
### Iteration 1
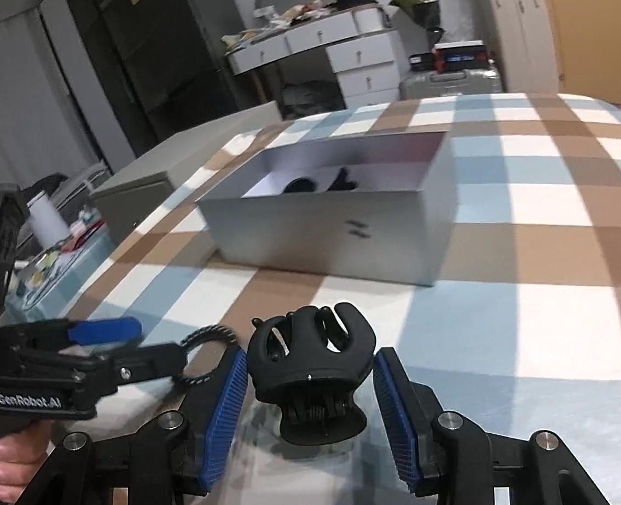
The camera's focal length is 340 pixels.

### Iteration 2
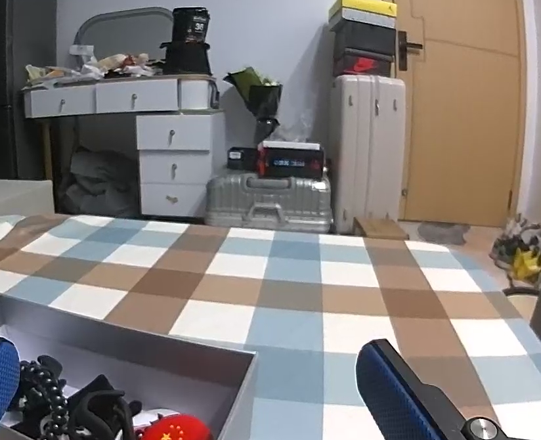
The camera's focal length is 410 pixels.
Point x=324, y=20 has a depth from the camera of 193.0 centimeters.
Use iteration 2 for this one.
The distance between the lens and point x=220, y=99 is 202.7 centimeters.
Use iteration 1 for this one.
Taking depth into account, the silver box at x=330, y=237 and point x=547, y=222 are 15.9 centimeters apart.
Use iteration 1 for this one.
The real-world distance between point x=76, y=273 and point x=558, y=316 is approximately 99.1 centimeters.
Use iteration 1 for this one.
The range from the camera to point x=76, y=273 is 76.2 centimeters.
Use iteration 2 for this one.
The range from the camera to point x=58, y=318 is 21.5 centimeters.
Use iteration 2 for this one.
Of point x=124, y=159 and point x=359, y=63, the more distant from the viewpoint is point x=124, y=159.
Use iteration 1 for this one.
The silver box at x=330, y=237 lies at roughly 20.7 centimeters from the camera.
